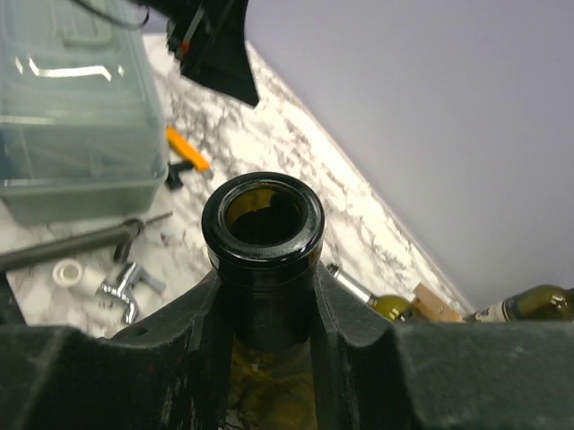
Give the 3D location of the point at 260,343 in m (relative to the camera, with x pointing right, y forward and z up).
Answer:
(-0.010, 0.123, -0.044)

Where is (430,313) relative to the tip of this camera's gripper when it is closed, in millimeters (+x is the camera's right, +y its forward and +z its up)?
(186, 301, -104)

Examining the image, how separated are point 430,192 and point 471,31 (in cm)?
31.7

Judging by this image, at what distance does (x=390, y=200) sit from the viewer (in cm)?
85.6

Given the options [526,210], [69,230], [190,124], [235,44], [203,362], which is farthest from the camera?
[190,124]

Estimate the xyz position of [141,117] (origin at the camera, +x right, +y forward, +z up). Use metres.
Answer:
(-0.184, 0.433, 0.124)

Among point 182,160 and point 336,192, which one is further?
point 336,192

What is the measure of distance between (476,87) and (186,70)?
55.5cm

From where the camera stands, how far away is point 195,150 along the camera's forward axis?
68.4 cm

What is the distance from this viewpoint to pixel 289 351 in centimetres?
13.2

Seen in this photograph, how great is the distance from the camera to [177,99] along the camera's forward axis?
762mm

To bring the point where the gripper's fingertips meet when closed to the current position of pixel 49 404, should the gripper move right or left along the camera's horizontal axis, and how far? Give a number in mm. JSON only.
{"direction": "left", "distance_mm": 18}

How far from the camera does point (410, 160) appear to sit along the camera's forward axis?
0.785 meters

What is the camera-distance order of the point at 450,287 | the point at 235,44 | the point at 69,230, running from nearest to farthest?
the point at 235,44 < the point at 69,230 < the point at 450,287

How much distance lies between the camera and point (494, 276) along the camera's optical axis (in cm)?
73.4

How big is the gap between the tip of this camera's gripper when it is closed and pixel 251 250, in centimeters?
6.1

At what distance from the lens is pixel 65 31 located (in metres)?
0.463

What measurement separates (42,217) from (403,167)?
0.693 m

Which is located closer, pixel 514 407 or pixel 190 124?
pixel 514 407

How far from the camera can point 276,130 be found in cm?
84.3

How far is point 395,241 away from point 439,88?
334mm

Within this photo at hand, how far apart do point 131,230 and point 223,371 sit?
0.445 m

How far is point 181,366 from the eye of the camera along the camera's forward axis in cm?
6.3

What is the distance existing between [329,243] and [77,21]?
0.552 metres

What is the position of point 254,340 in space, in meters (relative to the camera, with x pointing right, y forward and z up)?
(-0.012, 0.122, -0.043)

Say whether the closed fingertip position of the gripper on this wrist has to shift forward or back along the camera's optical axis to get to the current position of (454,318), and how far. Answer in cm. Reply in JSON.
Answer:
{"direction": "forward", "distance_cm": 27.8}

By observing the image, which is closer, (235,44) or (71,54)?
(235,44)
